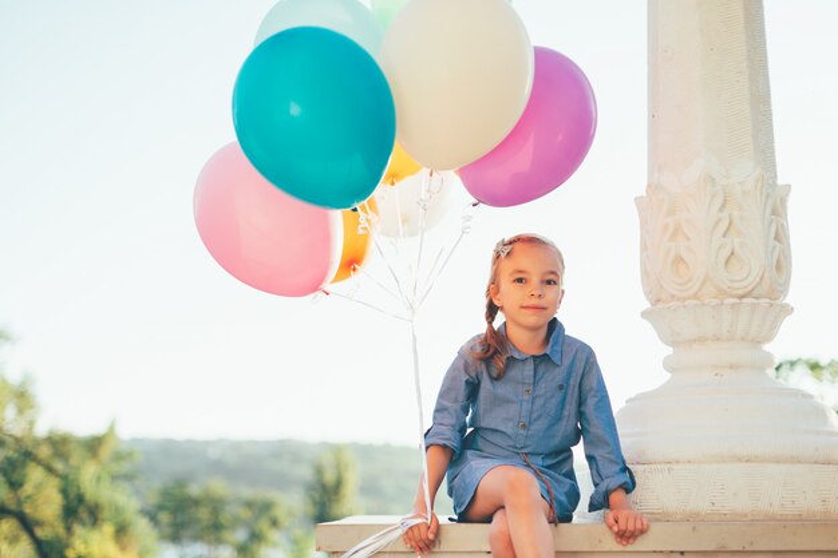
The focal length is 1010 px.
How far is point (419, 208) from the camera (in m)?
3.348
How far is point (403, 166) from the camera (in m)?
3.121
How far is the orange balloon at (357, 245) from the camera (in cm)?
312.7
